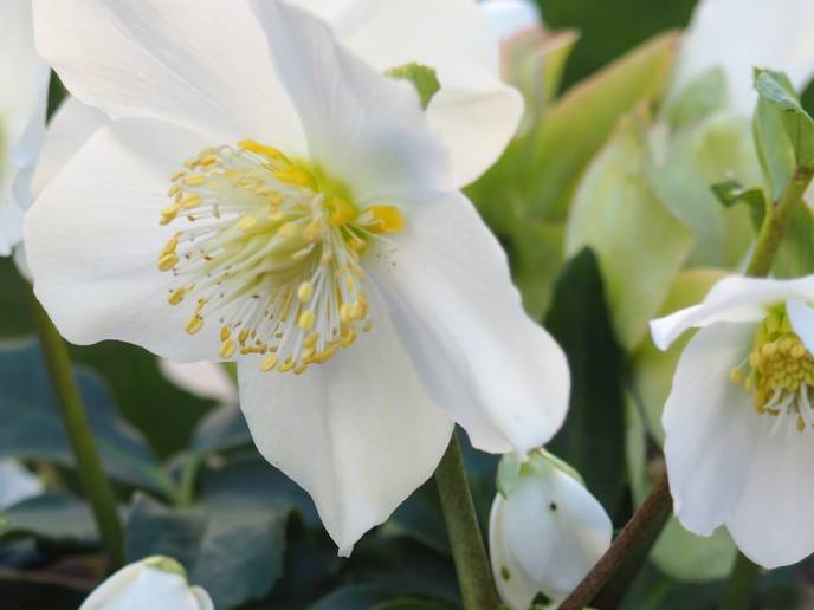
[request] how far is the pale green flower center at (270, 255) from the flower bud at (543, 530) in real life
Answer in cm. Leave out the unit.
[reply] 4.8
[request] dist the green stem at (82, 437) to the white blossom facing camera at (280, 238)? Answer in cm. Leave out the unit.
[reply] 7.6
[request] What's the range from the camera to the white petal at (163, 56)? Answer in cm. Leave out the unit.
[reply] 29.8
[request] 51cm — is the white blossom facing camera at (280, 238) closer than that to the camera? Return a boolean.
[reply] true
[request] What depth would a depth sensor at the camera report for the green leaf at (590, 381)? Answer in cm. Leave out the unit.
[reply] 37.9
